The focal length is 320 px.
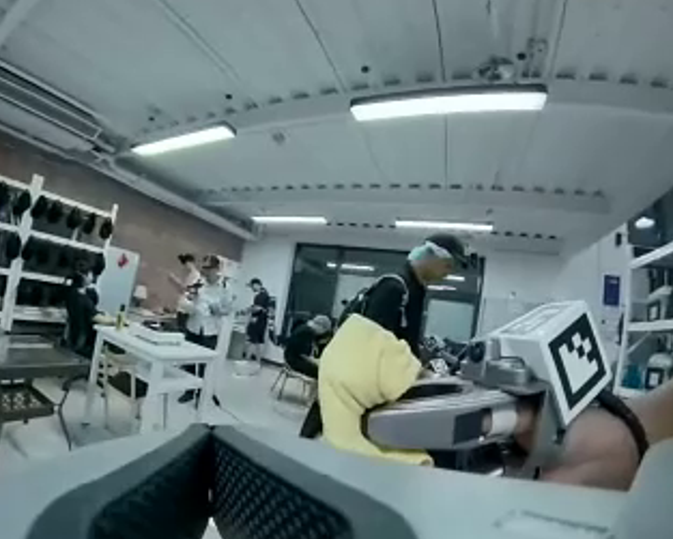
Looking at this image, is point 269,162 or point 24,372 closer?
point 24,372

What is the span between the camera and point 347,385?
0.215m

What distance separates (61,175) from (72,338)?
212.6cm

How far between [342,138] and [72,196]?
3306 millimetres

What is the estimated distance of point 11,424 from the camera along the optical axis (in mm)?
1318

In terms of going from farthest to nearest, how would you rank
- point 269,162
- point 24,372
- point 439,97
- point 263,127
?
point 269,162, point 263,127, point 439,97, point 24,372

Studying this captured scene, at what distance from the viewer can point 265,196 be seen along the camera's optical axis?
497.4cm

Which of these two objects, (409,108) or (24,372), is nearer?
(24,372)

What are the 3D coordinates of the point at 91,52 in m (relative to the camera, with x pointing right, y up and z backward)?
(-1.772, 1.815, -1.797)

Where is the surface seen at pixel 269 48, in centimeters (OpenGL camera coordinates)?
(-36.1, 158.1, -206.5)

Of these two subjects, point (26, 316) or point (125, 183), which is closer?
point (26, 316)

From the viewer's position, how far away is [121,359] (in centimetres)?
182.5

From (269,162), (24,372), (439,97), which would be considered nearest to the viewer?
(24,372)

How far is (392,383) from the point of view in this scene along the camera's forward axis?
21.2cm

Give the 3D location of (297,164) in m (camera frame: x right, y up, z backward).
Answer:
(-0.435, 1.326, -4.057)

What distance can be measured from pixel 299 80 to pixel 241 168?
206.4 cm

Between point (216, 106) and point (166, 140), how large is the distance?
58.9cm

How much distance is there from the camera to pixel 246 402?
12.105ft

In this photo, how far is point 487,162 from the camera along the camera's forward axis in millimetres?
3512

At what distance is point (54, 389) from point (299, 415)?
9.124 feet

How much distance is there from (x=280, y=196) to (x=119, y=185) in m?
2.430

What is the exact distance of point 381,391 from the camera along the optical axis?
0.210 m

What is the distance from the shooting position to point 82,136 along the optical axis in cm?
256.8
